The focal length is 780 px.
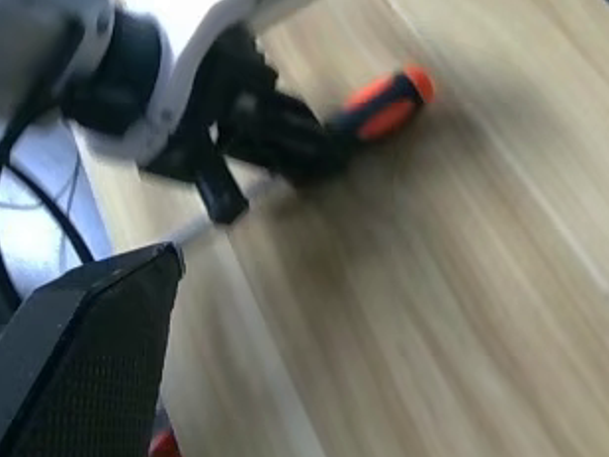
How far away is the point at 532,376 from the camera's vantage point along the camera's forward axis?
0.316m

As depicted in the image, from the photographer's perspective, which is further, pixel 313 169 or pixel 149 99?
pixel 313 169

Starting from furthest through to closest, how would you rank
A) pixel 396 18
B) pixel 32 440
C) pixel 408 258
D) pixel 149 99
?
pixel 396 18
pixel 408 258
pixel 149 99
pixel 32 440

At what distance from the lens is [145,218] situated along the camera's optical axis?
399 mm

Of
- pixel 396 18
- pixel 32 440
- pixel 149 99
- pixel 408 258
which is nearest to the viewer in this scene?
pixel 32 440

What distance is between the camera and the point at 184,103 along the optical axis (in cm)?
28.9

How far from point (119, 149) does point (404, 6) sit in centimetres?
21.4

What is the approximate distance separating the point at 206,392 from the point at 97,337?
27.0 centimetres

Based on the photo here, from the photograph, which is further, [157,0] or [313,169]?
[313,169]

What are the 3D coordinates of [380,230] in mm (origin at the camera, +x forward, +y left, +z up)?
(365, -36, -1)

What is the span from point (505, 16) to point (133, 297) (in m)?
0.372

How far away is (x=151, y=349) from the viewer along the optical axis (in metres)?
0.095

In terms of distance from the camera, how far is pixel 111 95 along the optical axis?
0.905ft

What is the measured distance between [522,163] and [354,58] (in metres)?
0.114

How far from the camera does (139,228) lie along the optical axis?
39.7 centimetres

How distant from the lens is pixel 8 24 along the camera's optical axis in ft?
0.811

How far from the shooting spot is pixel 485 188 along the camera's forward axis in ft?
1.194

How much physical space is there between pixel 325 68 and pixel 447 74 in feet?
0.220

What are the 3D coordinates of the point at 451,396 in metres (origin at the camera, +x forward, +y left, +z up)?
(0.320, -0.061, -0.069)

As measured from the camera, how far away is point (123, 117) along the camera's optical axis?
0.280 metres

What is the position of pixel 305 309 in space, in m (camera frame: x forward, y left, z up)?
(0.353, -0.001, -0.036)

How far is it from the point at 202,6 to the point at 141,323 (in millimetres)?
209

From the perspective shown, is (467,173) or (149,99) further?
(467,173)
